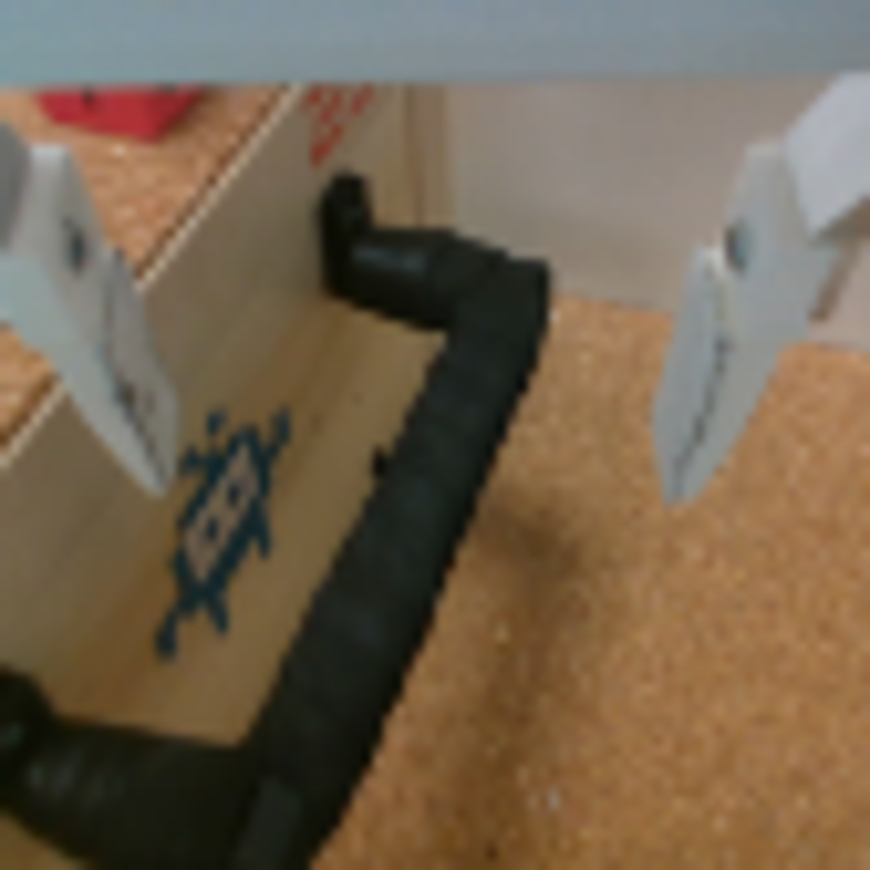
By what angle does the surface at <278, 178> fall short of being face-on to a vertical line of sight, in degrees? ~89°
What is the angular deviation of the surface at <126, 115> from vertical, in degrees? ~4°
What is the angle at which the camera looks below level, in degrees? ~49°
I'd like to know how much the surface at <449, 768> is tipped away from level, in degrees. ~0°
